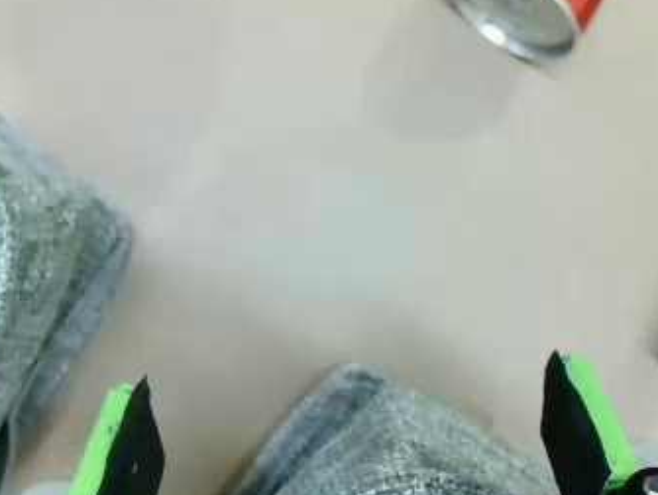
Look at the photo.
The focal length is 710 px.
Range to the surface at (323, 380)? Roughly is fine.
25 centimeters
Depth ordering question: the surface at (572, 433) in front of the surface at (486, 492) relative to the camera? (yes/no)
yes
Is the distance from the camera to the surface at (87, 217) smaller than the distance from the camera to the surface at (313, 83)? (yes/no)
yes
